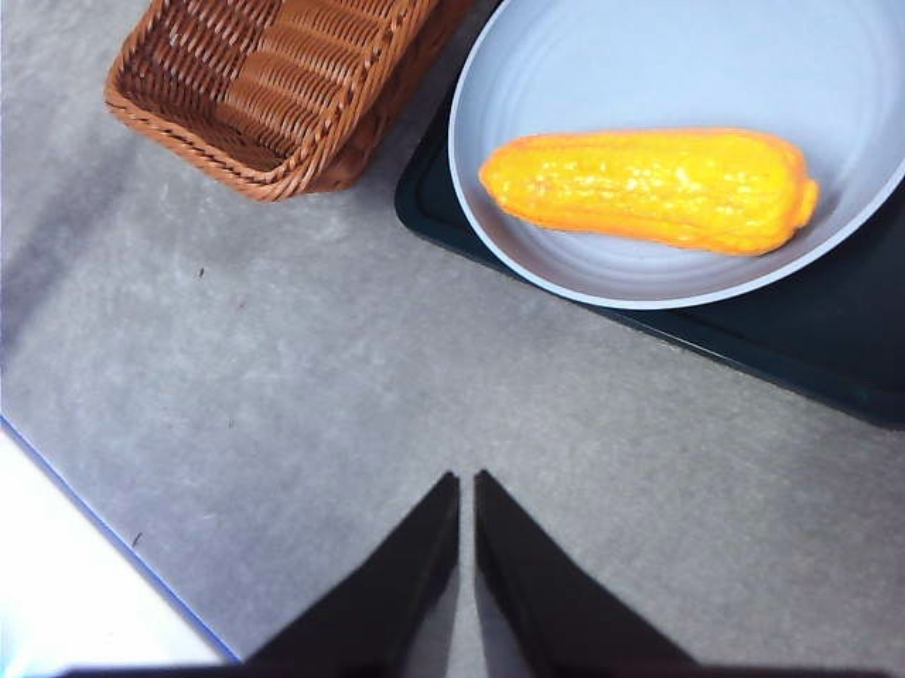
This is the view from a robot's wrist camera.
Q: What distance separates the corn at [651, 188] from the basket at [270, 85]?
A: ~11 inches.
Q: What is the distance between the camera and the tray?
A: ~9 inches.
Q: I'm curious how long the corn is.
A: ~5 inches.
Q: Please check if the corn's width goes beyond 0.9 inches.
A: Yep.
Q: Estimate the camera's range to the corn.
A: ~10 inches.
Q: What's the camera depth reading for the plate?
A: ~10 inches.
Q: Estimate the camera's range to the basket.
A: ~16 inches.
